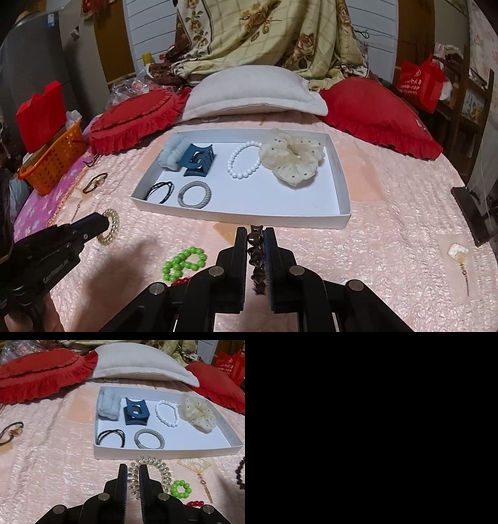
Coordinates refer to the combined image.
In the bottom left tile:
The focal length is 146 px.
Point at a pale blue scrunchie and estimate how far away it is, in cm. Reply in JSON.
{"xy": [109, 406], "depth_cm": 28.3}
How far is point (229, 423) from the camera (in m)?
0.387
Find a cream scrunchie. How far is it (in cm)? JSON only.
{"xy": [198, 414], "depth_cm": 33.5}
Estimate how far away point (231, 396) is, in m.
0.487
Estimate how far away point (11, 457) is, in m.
0.191
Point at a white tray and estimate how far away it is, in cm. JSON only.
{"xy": [181, 452], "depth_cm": 24.3}
